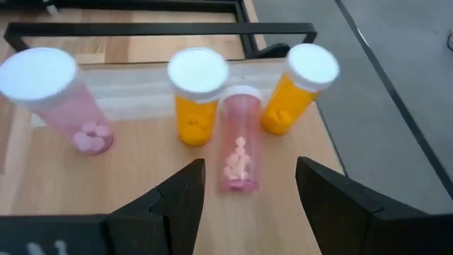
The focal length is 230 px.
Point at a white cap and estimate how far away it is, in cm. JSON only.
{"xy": [197, 64], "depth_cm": 9.5}
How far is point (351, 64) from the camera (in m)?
1.647
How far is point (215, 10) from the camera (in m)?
0.442
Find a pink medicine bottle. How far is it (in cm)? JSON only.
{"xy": [41, 83], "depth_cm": 8.4}
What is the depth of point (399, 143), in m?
1.382
